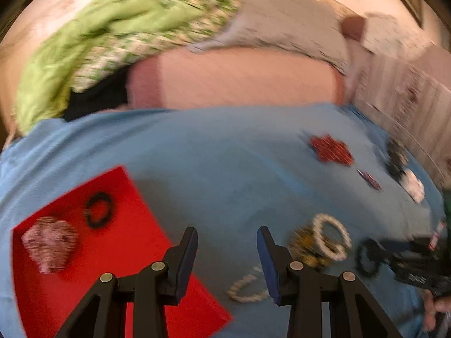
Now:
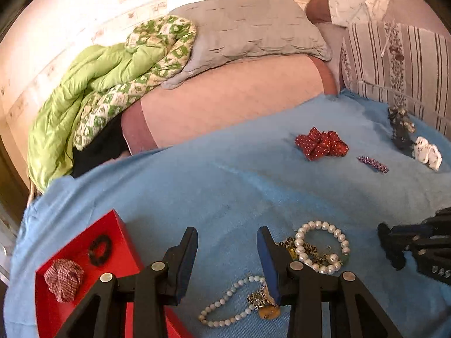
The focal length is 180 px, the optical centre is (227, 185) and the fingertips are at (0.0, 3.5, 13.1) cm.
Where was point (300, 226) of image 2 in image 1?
[316, 217]
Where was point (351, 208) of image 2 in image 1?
[353, 213]
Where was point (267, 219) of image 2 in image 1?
[287, 206]
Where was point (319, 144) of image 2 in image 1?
[333, 150]
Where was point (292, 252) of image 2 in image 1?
[307, 238]
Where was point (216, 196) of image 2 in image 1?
[237, 174]
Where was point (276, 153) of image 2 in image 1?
[292, 146]
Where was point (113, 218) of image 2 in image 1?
[119, 175]
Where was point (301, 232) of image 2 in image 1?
[317, 222]
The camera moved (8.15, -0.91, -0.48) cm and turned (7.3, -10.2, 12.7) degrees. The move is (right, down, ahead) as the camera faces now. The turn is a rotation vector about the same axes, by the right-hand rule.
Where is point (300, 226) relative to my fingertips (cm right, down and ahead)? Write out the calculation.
In image 1: (316, 217)
Lens distortion: too large to triangulate
Depth ≈ 20.1 cm
Right of the camera ≈ 8.8 cm
Down from the camera ≈ 5.0 cm
From the fingertips = (right, down, depth) − fingertips = (8.8, 5.0, 20.1) − (0.0, 3.5, 13.1) = (8.8, 1.5, 7.0) cm
Would the fingertips close on that exact spot? no
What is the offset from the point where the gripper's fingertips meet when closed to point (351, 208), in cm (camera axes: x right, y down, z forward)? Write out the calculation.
In image 1: (353, 213)
Lens distortion: too large to triangulate
Depth ≈ 19.6 cm
Right of the camera ≈ 16.4 cm
Down from the camera ≈ 3.0 cm
From the fingertips = (right, down, depth) − fingertips = (16.4, 3.0, 19.6) − (0.0, 3.5, 13.1) = (16.4, -0.5, 6.5) cm
Would the fingertips close on that exact spot? no
